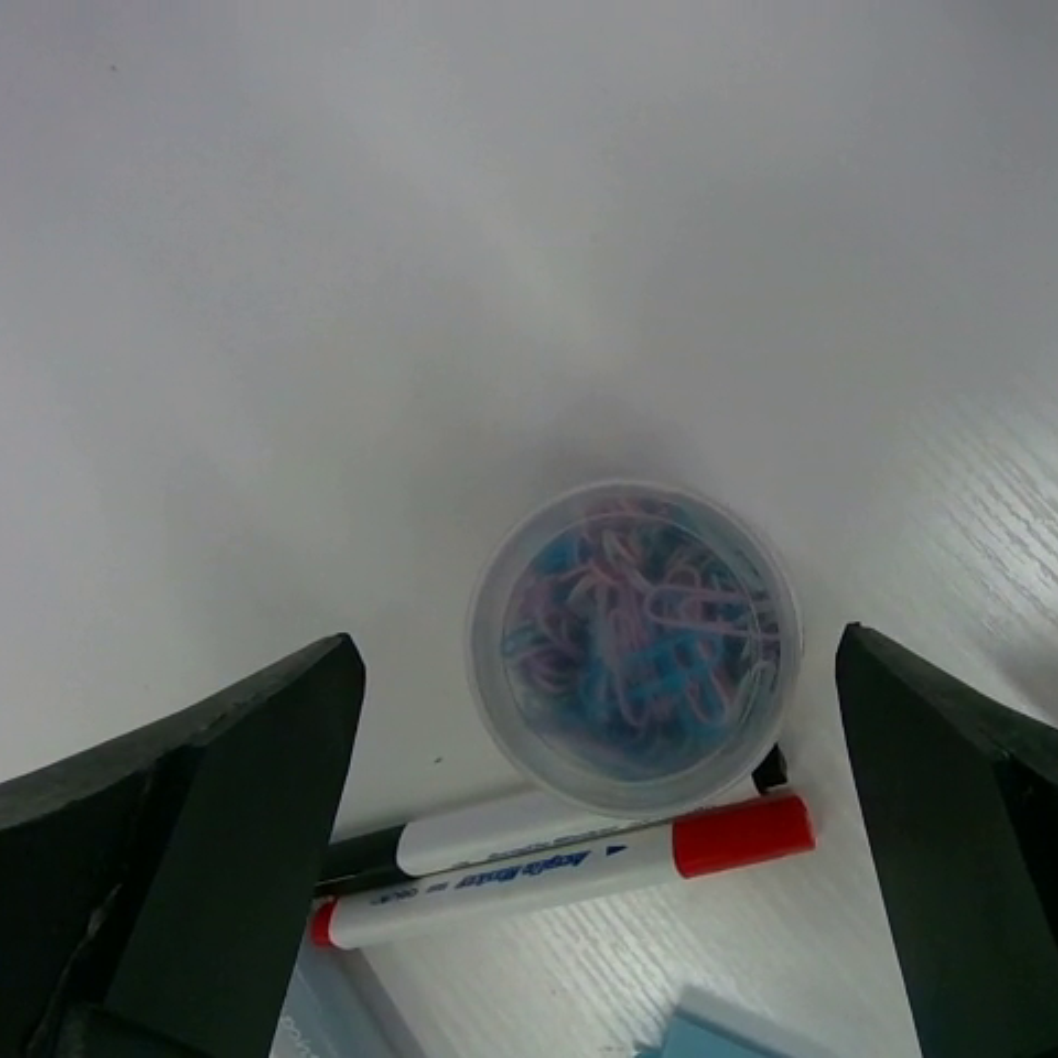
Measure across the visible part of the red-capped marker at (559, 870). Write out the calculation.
Physical span ≈ 1.2 cm
Opposite edges: (554, 849), (567, 902)
Apparent span = √((567 − 554)² + (902 − 849)²) = 55 px
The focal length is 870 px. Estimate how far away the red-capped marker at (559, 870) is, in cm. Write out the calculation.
Depth = focal length × physical span ÷ apparent span = 870 × 1.2 ÷ 55 = 19.0 cm
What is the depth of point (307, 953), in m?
0.208
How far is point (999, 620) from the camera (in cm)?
18.7
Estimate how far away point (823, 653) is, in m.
0.194
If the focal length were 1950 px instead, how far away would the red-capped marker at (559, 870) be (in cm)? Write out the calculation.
Depth = focal length × physical span ÷ apparent span = 1950 × 1.2 ÷ 55 = 42.5 cm
